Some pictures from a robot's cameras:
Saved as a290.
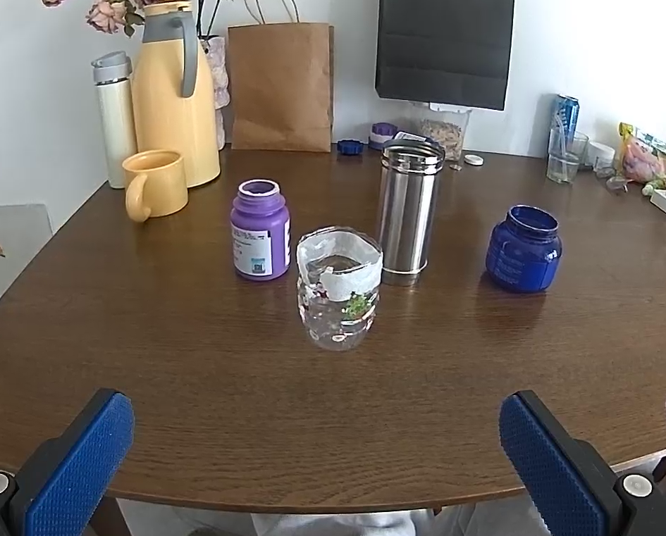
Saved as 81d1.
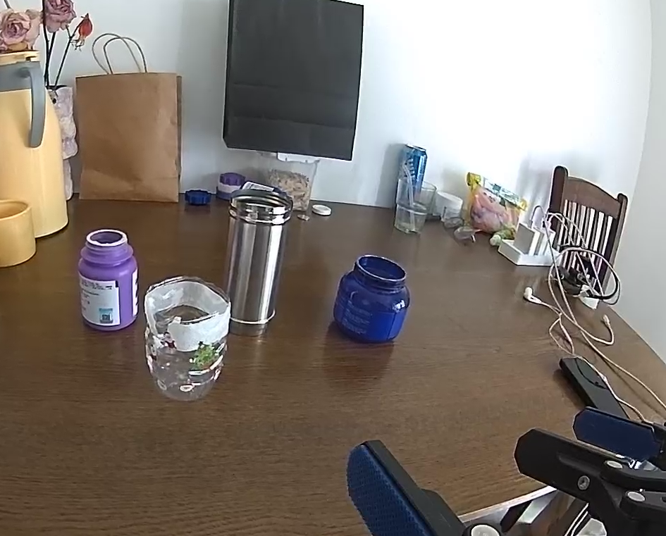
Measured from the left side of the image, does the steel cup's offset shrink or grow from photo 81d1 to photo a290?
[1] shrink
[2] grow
2
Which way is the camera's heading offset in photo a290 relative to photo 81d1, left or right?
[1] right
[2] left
2
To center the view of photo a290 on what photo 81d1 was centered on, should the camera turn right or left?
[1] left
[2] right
2
